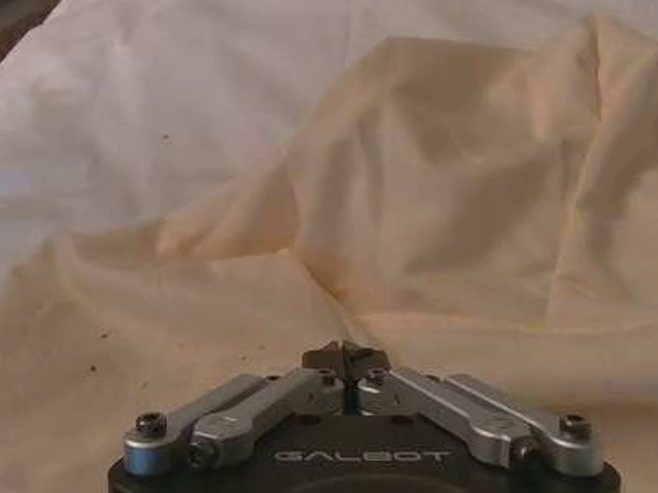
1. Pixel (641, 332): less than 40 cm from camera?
Yep.
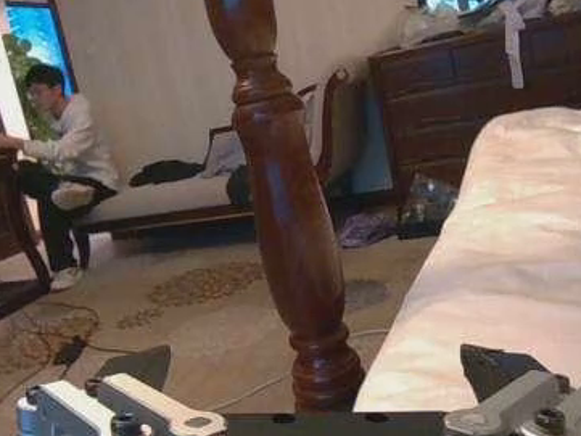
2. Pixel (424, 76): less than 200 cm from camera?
Nope.
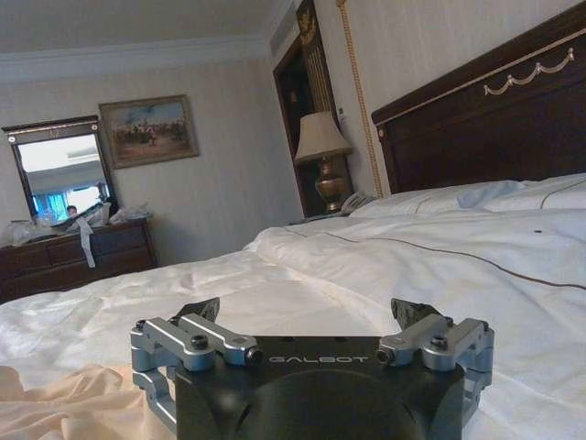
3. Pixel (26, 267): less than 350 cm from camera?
Yep.
